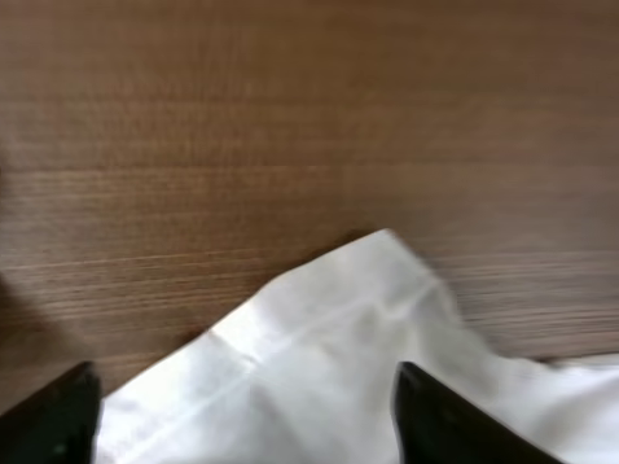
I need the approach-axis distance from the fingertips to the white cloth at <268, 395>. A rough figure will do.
~4 centimetres
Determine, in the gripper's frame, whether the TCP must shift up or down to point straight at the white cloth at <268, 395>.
down
